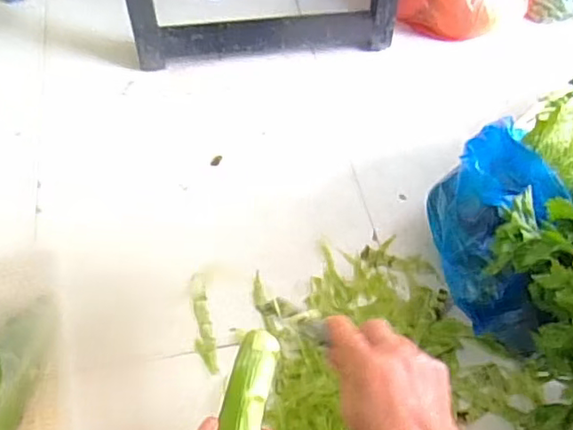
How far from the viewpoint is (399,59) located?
1359mm

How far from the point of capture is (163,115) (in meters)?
1.229

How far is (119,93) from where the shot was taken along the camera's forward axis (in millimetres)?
1257

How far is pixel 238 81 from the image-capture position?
1.294 m

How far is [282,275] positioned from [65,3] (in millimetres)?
889

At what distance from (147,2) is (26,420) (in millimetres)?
809

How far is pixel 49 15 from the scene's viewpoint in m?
1.400

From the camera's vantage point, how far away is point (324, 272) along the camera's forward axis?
102.6 centimetres

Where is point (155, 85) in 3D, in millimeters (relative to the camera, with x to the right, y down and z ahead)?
(-272, -267, 1265)

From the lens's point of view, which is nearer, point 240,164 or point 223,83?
point 240,164

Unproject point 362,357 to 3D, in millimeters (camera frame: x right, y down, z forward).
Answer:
(53, 100, 415)

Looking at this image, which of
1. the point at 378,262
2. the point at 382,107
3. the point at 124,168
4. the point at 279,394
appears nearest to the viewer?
the point at 279,394

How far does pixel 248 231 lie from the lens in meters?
1.070

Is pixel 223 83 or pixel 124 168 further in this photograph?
pixel 223 83

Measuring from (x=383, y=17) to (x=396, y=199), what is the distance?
44.5 cm

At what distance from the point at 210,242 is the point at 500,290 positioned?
0.503 metres

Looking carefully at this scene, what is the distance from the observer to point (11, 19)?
1.459m

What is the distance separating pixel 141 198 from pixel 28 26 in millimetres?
651

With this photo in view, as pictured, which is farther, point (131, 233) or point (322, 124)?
point (322, 124)

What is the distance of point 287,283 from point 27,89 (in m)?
0.705

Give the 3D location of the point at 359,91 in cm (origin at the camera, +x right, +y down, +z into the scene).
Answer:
(15.9, -26.7, 130.3)

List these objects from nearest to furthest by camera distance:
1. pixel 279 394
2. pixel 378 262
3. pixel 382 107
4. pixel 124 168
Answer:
pixel 279 394 < pixel 378 262 < pixel 124 168 < pixel 382 107

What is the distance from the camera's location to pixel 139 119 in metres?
1.220
